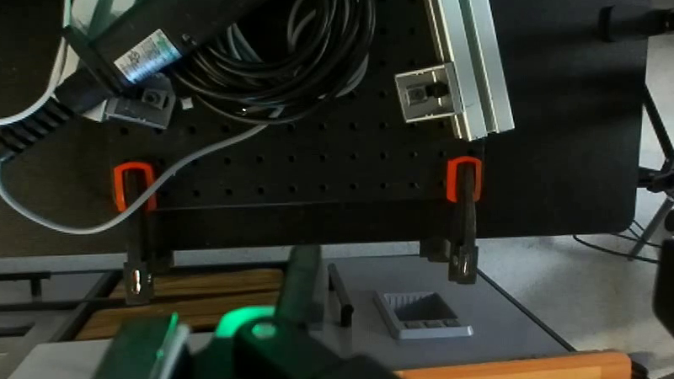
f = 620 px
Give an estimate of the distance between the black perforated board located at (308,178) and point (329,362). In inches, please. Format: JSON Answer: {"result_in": 19.2}
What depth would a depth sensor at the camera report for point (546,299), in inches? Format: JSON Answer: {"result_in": 54.4}
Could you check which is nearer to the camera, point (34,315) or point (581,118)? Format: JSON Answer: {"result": "point (581,118)"}
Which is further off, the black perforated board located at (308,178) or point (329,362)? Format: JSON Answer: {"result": "black perforated board located at (308,178)"}
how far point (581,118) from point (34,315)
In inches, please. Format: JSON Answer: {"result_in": 34.0}
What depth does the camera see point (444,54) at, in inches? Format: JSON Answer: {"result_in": 21.6}
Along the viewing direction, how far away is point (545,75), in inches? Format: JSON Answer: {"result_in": 23.8}
